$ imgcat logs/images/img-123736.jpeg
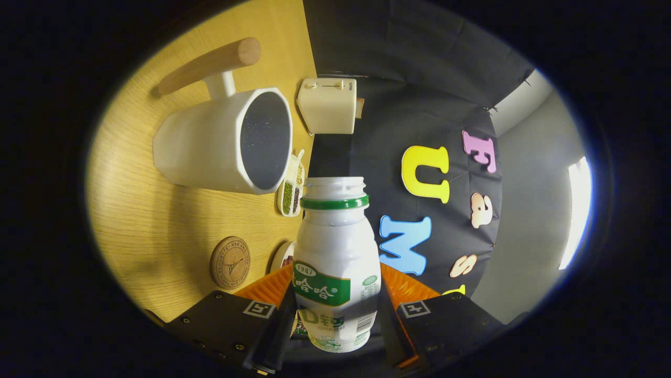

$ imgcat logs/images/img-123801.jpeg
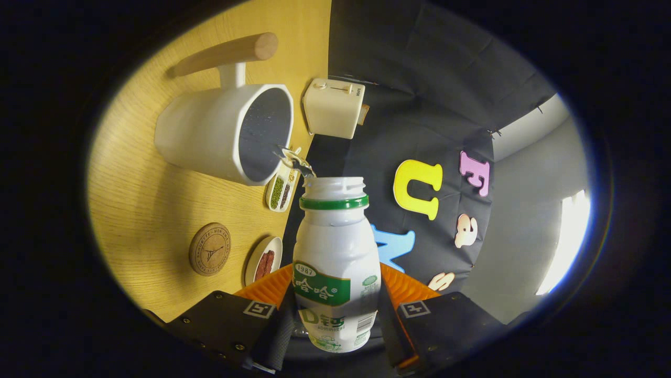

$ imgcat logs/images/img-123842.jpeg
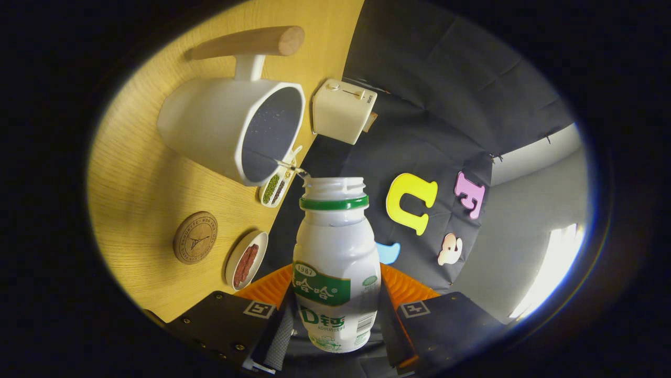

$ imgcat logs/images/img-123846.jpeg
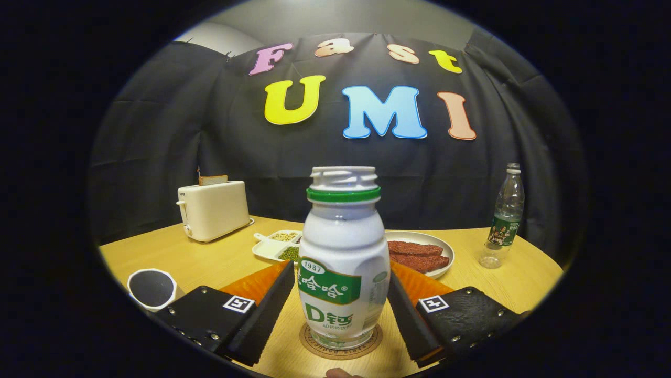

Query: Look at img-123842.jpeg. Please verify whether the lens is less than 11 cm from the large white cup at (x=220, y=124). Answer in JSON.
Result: {"estimate": true}
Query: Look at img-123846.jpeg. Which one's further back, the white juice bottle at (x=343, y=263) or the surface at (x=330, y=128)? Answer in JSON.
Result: {"estimate": "surface at (x=330, y=128)"}
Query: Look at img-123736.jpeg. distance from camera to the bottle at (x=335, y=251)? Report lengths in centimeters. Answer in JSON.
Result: {"estimate_cm": 8.2}
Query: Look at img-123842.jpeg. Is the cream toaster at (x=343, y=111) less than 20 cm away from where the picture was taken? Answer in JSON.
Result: {"estimate": false}
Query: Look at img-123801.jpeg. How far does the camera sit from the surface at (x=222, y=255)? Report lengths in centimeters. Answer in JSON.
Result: {"estimate_cm": 20.0}
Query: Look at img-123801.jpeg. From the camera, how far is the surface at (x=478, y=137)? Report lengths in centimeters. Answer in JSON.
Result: {"estimate_cm": 76.1}
